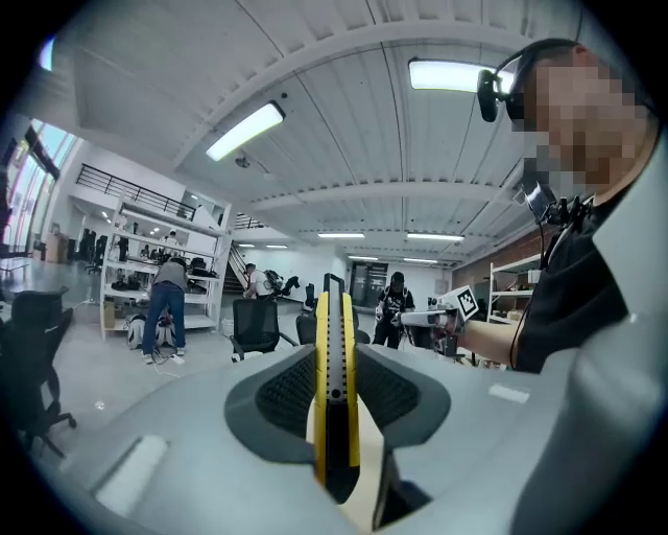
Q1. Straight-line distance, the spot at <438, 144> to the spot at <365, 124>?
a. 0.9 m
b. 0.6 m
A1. a. 0.9 m

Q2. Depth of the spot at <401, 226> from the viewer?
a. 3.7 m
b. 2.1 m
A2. a. 3.7 m

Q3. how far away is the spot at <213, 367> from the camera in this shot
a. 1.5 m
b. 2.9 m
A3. a. 1.5 m

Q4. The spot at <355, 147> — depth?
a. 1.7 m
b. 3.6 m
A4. a. 1.7 m

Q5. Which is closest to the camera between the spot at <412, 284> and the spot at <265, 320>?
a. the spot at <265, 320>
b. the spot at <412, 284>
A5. a. the spot at <265, 320>

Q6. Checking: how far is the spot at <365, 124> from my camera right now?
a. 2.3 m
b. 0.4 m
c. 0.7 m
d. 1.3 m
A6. d. 1.3 m

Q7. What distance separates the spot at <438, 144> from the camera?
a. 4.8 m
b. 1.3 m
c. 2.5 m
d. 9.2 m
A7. b. 1.3 m

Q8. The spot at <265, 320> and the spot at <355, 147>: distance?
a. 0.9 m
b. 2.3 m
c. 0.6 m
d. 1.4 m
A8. b. 2.3 m

